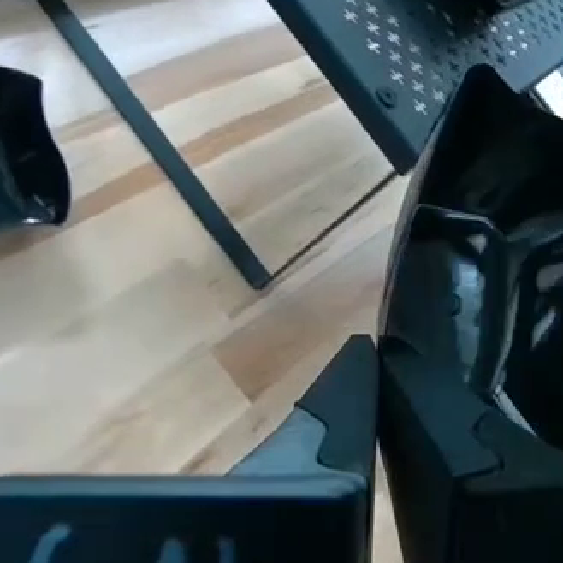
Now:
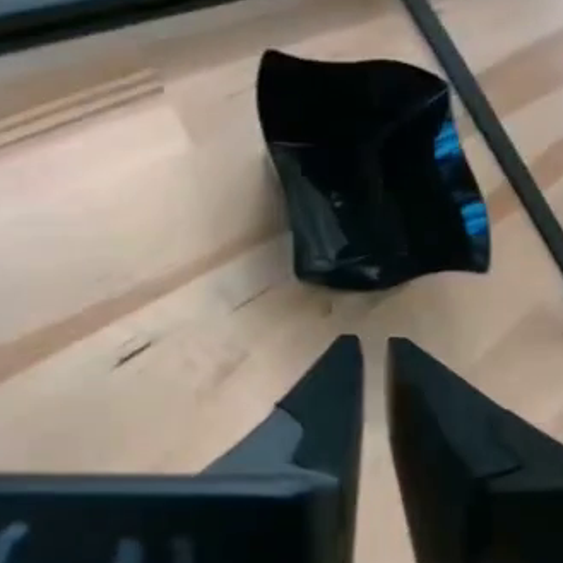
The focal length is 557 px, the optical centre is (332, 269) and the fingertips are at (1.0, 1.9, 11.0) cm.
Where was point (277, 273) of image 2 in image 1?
out of view
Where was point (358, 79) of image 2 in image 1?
out of view
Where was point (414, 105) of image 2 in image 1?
[8, 98]
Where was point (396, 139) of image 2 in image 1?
[8, 128]
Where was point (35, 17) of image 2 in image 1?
out of view
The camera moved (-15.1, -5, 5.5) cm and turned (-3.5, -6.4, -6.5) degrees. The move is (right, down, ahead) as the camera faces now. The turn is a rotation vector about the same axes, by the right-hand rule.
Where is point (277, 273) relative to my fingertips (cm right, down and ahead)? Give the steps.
In image 1: out of view, so can't triangulate
Depth by eye ≈ 21.1 cm
Right of the camera = (x - centre x) · depth / focal length = (277 - 332) · 21.1 / 557 = -2.1 cm
Down from the camera = (y - centre y) · depth / focal length = (273 - 269) · 21.1 / 557 = 0.2 cm
From the fingertips = (right, down, depth) - fingertips = (-2.1, 0.2, 21.1) - (1.0, 1.9, 11.0) = (-3.1, -1.7, 10.1) cm
Is that point where the fingertips would close? no
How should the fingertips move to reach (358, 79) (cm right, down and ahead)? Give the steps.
In image 1: out of view, so can't triangulate
Depth by eye ≈ 21.5 cm
Right of the camera = (x - centre x) · depth / focal length = (358 - 332) · 21.5 / 557 = 1.0 cm
Down from the camera = (y - centre y) · depth / focal length = (79 - 269) · 21.5 / 557 = -7.3 cm
From the fingertips = (right, down, depth) - fingertips = (1.0, -7.3, 21.5) - (1.0, 1.9, 11.0) = (0.0, -9.2, 10.5) cm
Is that point where the fingertips would close? no
